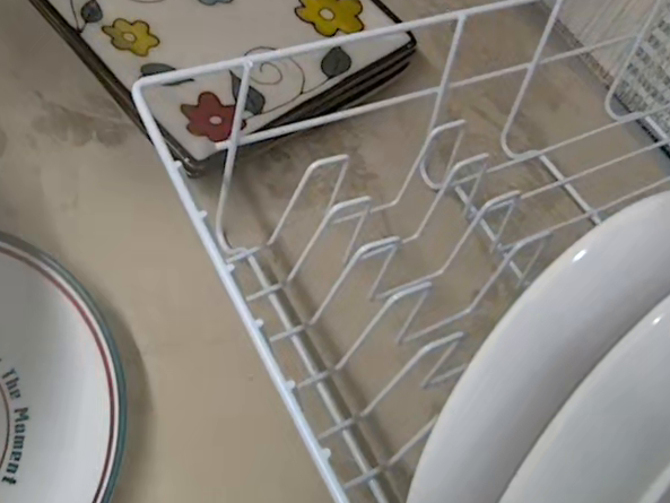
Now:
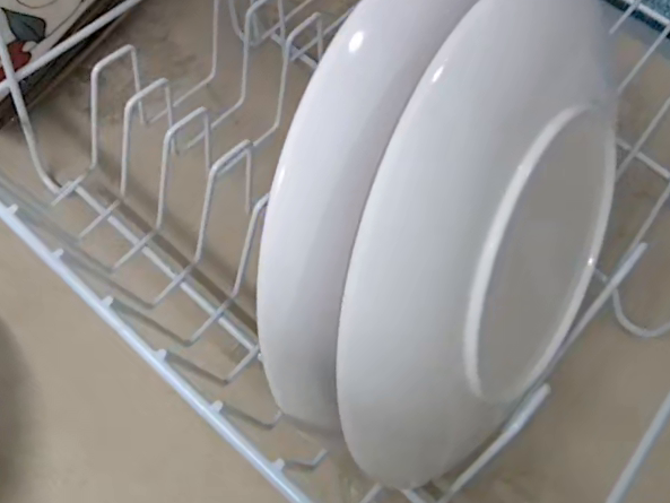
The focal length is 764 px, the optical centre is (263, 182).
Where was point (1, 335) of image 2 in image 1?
[143, 359]
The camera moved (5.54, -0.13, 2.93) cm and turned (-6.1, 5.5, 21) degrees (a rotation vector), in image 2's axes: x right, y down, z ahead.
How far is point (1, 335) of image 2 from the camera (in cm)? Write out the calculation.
Same point in image 1: (143, 359)
Lens distortion: small, but non-square pixels can throw off triangulation
Depth by eye ≈ 37.8 cm
